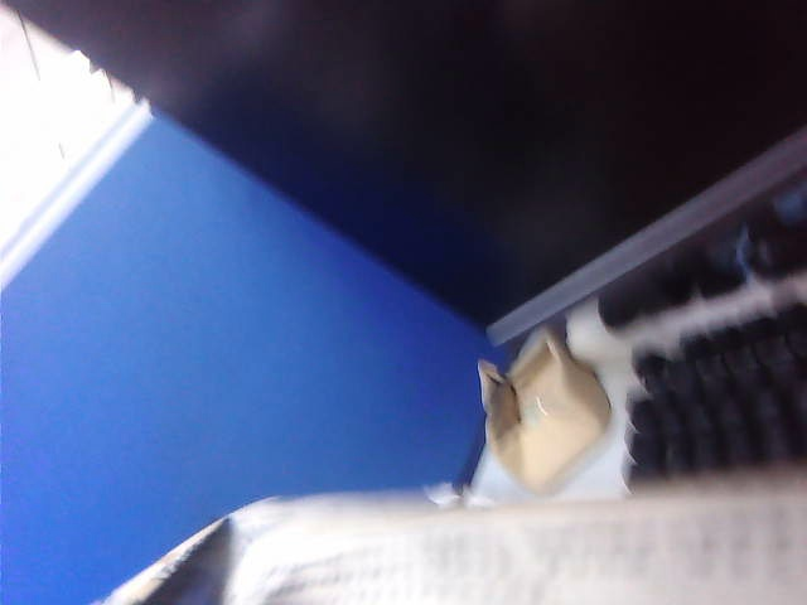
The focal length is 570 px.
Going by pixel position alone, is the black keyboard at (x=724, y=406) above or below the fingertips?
The black keyboard at (x=724, y=406) appears above the fingertips in the image.

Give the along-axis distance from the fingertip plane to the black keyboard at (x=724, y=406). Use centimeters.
Looks like 16.6 centimeters.

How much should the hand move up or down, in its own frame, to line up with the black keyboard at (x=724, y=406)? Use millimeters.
Move the gripper 120 millimeters down.

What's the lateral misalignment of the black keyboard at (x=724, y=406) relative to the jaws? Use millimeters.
Looks like 167 millimeters to the right.

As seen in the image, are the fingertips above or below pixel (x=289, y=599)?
In the image, the fingertips are above pixel (x=289, y=599).

